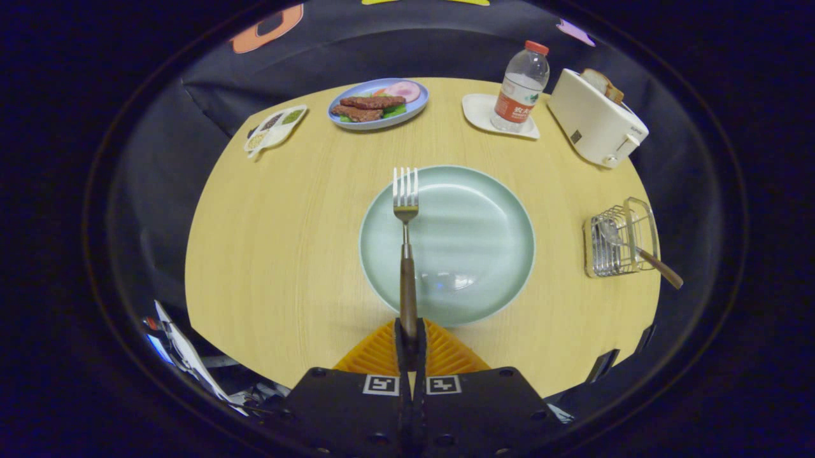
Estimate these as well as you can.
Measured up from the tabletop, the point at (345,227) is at 0 millimetres.
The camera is 246 millimetres above the tabletop.
